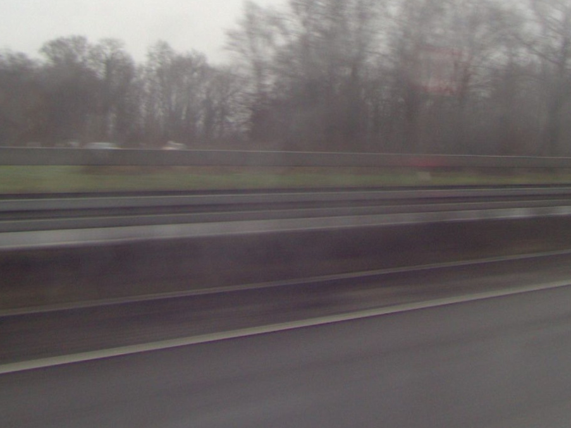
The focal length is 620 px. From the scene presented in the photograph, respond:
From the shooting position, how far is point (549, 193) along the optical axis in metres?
11.2

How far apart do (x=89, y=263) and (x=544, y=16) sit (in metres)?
7.10

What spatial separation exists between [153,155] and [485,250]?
4.73 metres

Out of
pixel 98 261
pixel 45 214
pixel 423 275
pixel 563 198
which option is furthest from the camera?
pixel 563 198

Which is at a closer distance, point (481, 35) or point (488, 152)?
point (481, 35)

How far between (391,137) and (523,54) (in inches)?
90.1

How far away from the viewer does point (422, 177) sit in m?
28.2

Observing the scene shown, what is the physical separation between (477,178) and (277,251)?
3990 millimetres

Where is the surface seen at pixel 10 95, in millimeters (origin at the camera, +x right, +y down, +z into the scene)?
(-2750, -1137, 5986)

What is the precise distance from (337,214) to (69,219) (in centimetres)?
426

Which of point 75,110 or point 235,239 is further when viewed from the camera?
point 235,239

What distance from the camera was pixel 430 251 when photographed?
27.2 ft

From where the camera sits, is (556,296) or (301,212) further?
(301,212)

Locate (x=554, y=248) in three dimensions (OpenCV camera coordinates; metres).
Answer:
(3.97, 0.47, 9.59)

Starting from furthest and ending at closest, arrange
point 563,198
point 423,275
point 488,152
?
1. point 563,198
2. point 488,152
3. point 423,275

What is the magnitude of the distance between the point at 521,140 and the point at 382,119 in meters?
2.10

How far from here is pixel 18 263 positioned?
6358mm

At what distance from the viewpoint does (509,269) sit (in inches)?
338

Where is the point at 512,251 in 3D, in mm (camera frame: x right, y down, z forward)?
(3261, 500, 9317)

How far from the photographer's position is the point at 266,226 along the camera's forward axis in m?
8.15

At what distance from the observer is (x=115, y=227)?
6.93 m

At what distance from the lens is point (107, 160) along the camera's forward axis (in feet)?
22.2

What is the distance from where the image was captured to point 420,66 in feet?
32.7
